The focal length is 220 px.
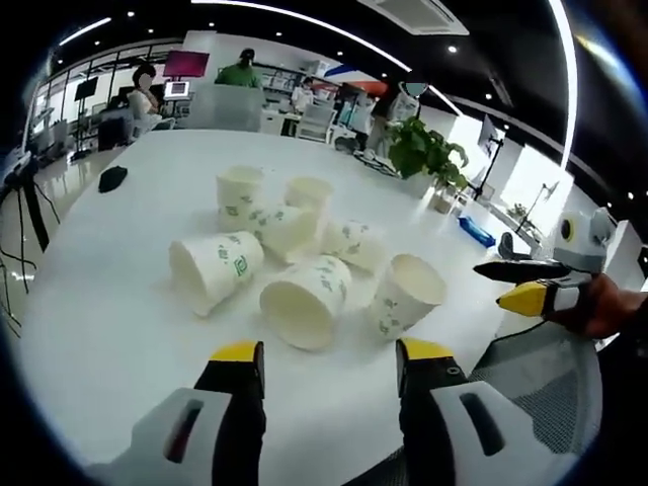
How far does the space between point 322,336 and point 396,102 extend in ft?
5.648

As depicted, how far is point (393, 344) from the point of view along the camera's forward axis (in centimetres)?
22.2

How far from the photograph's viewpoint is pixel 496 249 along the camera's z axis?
2.183ft

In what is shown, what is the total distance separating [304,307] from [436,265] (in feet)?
1.101

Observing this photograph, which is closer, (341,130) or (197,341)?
(197,341)

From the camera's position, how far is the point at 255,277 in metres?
0.243

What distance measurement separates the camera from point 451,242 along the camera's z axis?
0.535 metres

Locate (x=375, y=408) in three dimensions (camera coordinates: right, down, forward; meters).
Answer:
(0.043, 0.159, 0.154)

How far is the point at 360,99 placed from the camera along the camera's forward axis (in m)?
3.373

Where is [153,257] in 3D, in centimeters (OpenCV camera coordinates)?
(-22.5, 2.0, 20.4)

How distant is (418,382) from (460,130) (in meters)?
6.404

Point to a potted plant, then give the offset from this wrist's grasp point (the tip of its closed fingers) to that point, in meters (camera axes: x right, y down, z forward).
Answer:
[425,152], offset (0.348, -0.371, 0.539)

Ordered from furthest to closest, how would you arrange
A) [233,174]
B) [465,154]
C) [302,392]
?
[465,154] > [233,174] > [302,392]

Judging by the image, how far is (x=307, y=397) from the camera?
15.0cm

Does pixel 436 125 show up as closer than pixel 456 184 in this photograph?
No

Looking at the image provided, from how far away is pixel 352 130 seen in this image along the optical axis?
3602mm

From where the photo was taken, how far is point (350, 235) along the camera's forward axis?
284mm

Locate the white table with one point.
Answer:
(101, 304)

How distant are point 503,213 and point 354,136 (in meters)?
2.610
